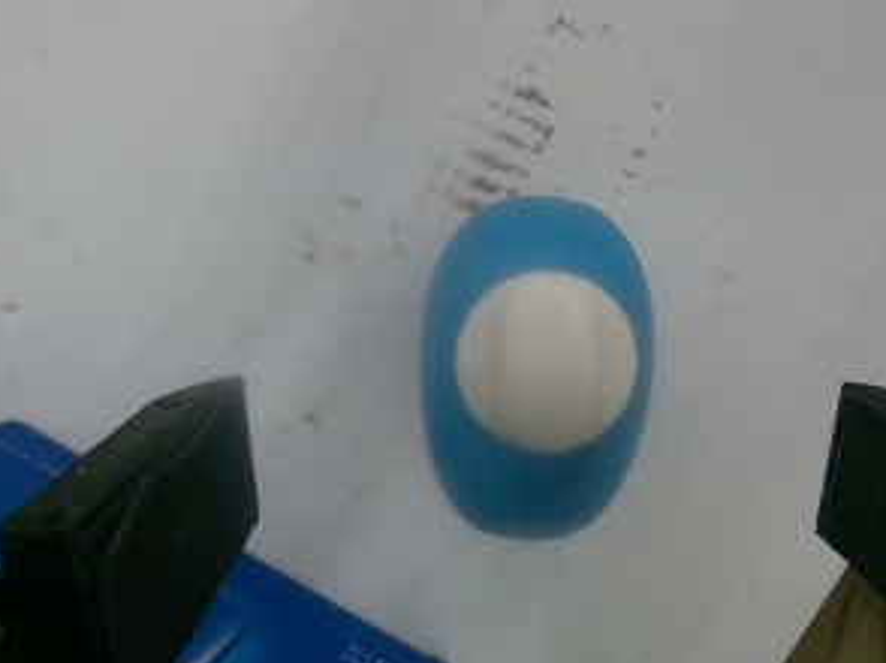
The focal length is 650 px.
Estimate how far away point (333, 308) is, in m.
0.307
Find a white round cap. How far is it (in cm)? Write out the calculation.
Position in the image: (540, 369)
Endpoints: (456, 363), (637, 363)
Apparent size = 637 - 456 = 181 px
Real size ~ 3.2 cm
Depth = focal length * real size / apparent size = 650 * 3.2 / 181 = 11.5 cm
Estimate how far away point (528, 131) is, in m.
0.296
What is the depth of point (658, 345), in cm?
30.2
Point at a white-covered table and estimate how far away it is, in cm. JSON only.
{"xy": [137, 197], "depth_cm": 30.6}
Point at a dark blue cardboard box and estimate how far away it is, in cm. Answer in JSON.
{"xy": [287, 646], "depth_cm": 27.1}
